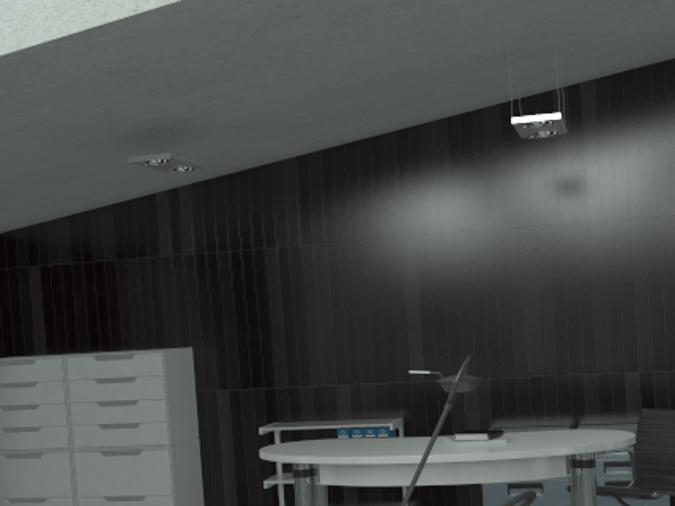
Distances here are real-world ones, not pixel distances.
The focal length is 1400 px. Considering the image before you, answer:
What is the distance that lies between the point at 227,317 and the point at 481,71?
7.89ft

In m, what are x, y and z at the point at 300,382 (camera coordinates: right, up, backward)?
(-0.23, -0.80, -8.71)

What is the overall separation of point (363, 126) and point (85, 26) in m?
3.59

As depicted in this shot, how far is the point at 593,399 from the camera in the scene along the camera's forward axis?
330 inches

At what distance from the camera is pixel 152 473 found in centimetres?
827

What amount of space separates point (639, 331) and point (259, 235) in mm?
2327

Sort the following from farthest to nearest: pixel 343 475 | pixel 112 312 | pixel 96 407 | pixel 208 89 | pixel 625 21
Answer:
pixel 112 312, pixel 96 407, pixel 625 21, pixel 208 89, pixel 343 475

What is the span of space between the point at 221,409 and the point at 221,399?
61 mm

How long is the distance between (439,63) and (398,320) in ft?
7.07

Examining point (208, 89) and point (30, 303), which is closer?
point (208, 89)

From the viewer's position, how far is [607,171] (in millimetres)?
8404

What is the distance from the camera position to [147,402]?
27.2 ft

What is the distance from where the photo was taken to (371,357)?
28.3ft

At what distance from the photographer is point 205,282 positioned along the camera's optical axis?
884 centimetres

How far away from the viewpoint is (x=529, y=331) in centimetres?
845

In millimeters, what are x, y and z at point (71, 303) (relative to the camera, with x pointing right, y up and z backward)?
(-1728, -321, -9018)

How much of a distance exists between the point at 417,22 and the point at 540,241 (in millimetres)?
2827

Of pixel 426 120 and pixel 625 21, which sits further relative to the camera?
pixel 426 120

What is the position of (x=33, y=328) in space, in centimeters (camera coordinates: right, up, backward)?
(-199, -49, -907)

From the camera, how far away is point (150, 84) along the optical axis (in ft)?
19.2

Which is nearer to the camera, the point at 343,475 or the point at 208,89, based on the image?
the point at 343,475

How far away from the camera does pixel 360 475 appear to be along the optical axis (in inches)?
228

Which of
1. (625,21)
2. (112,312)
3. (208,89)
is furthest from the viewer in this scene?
(112,312)
